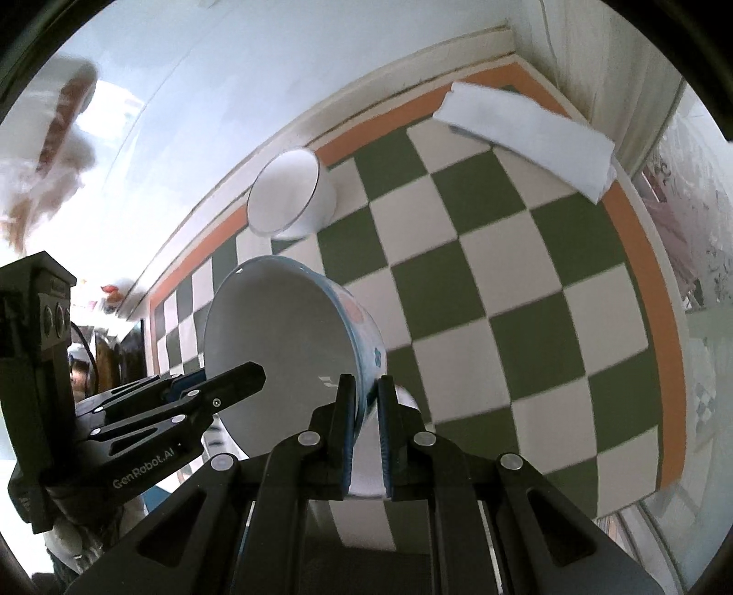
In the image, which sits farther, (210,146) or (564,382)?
(210,146)

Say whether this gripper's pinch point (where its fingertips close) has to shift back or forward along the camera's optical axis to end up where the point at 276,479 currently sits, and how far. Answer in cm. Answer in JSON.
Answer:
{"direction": "back", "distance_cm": 7.3}

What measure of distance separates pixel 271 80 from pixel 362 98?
0.124 m

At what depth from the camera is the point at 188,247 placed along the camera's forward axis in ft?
1.630

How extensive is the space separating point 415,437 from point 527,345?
0.190 metres

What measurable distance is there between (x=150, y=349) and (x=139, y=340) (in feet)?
0.336

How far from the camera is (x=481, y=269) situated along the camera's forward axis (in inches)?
9.51

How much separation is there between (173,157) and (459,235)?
15.78 inches

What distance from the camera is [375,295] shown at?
289 mm

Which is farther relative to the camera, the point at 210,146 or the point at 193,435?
the point at 210,146

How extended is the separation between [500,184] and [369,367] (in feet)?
0.762

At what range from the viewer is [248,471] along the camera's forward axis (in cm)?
6.4

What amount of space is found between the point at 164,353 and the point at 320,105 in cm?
57.8

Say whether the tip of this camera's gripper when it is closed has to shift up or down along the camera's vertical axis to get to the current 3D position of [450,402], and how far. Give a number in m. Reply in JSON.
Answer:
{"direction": "down", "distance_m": 0.047}

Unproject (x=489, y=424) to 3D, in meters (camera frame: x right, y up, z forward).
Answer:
(0.112, -0.102, 0.223)

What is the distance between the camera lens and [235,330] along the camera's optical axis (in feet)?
0.510

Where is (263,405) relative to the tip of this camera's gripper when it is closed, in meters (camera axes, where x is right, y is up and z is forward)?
(-0.065, -0.023, 0.035)

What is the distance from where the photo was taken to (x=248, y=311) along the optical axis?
0.155 metres

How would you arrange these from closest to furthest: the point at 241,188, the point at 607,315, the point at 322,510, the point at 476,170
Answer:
1. the point at 607,315
2. the point at 476,170
3. the point at 322,510
4. the point at 241,188

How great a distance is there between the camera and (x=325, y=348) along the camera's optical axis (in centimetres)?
17.1

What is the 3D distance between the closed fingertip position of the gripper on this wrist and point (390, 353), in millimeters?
148

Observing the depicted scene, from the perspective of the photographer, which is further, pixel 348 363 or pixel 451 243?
pixel 451 243

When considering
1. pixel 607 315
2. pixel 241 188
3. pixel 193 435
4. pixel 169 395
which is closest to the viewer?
pixel 193 435

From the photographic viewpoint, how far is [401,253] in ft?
0.918

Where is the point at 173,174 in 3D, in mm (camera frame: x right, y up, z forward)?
(-298, 212, 329)

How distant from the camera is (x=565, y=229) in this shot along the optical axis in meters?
0.205

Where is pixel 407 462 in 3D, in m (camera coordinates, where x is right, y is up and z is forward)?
(0.012, -0.042, 0.070)
